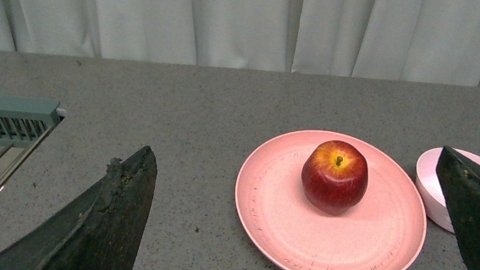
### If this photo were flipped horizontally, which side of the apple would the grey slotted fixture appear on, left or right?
right

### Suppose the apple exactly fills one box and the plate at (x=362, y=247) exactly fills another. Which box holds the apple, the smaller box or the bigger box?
the smaller box

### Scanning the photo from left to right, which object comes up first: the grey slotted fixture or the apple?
the grey slotted fixture

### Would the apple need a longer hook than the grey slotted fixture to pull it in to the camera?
no

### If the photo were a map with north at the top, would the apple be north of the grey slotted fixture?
no

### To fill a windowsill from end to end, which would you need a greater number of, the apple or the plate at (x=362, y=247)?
the apple

